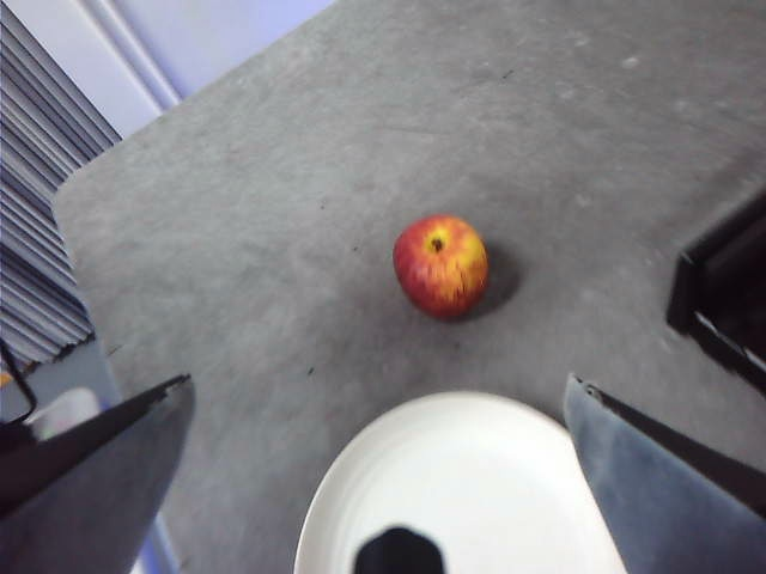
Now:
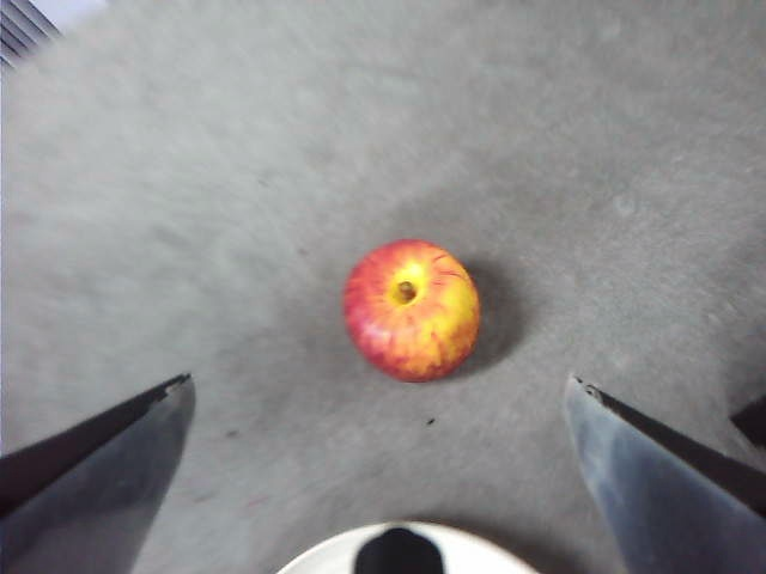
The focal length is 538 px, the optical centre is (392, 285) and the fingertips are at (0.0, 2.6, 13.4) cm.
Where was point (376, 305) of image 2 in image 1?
[417, 252]
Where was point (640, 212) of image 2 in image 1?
[594, 202]
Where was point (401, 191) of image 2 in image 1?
[425, 204]
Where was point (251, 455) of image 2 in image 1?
[326, 382]
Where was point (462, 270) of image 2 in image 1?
[475, 230]
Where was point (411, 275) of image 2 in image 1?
[439, 234]
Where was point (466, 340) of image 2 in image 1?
[479, 275]
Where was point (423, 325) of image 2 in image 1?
[450, 259]
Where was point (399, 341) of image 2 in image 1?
[434, 272]
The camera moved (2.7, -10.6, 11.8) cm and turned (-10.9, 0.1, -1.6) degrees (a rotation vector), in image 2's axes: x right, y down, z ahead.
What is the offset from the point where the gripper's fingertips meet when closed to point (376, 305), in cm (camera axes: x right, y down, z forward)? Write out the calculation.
In image 1: (417, 252)
Lens distortion: small
With the camera's turn undone = (417, 252) rotated by (10.9, -0.1, 1.6) degrees = (419, 148)
Disparity in y = 148 − 305 = -157 px
Pixels from centre = 148 − 285 = -137 px
Depth = (focal length × move down − pixels from centre × move ahead) ÷ disparity = (538 × (-10.6) − (-137) × 11.8) ÷ (-157) = (-5702.8 − (-1616.6)) ÷ (-157) = -4086.2 ÷ (-157) = 26.0 cm
Right of the camera = (x − centre x) × depth ÷ focal length = (376 − 392) × 26.0 ÷ 538 = -0.8 cm
Down from the camera = (y − centre y) × depth ÷ focal length = (305 − 285) × 26.0 ÷ 538 = 1.0 cm
Offset = (right, down, depth) − fingertips = (-0.8, 1.0, 26.0) − (0.0, 2.6, 13.4) = (-0.8, -1.6, 12.6) cm
Between the fingers? no
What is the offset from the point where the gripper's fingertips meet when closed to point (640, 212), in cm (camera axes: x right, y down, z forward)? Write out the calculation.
In image 1: (594, 202)
Lens distortion: small
With the camera's turn undone = (594, 202) rotated by (10.9, -0.1, 1.6) degrees = (607, 99)
Disparity in y = 99 − 212 = -113 px
Pixels from centre = 99 − 285 = -186 px
Depth = (focal length × move down − pixels from centre × move ahead) ÷ disparity = (538 × (-10.6) − (-186) × 11.8) ÷ (-113) = (-5702.8 − (-2194.8)) ÷ (-113) = -3508 ÷ (-113) = 31.0 cm
Right of the camera = (x − centre x) × depth ÷ focal length = (640 − 392) × 31.0 ÷ 538 = 14.3 cm
Down from the camera = (y − centre y) × depth ÷ focal length = (212 − 285) × 31.0 ÷ 538 = -4.2 cm
Offset = (right, down, depth) − fingertips = (14.3, -4.2, 31.0) − (0.0, 2.6, 13.4) = (14.3, -6.8, 17.6) cm
Between the fingers? no
